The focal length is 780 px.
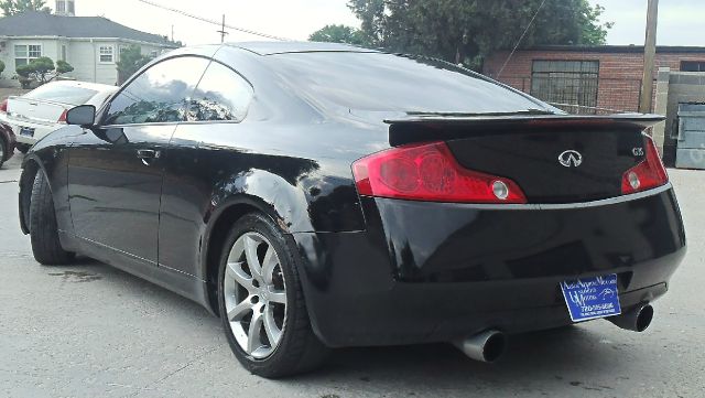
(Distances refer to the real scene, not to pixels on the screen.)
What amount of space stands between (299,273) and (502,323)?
826 mm

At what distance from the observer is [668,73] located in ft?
58.7

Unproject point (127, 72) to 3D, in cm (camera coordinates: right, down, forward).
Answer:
(-1656, -931, 5700)

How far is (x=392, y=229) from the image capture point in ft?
9.45

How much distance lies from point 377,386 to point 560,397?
2.53 ft

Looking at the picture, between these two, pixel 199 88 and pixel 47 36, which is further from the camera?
pixel 47 36

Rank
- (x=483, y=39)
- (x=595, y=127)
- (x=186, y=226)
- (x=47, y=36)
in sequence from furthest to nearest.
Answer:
(x=47, y=36) > (x=483, y=39) > (x=186, y=226) > (x=595, y=127)

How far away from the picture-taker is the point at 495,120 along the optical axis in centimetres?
296

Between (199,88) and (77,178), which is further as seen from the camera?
(77,178)

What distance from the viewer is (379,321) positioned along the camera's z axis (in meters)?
2.95

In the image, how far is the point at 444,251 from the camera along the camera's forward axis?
287 centimetres

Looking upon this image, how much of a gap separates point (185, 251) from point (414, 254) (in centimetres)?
150

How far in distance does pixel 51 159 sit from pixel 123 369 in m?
2.26

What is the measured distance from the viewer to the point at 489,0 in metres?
30.5

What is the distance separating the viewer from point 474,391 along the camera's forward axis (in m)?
3.30

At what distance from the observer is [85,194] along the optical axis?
15.9ft

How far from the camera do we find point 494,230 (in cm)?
292

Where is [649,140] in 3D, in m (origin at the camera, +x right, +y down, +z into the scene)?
(1.37, -0.27, 3.57)

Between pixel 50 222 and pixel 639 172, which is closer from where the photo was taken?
pixel 639 172

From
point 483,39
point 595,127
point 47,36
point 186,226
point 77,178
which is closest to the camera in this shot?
point 595,127

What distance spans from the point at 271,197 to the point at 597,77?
2696 centimetres

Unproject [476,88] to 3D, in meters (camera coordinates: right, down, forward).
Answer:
(0.66, -0.58, 4.11)

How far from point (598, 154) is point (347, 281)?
1184 mm
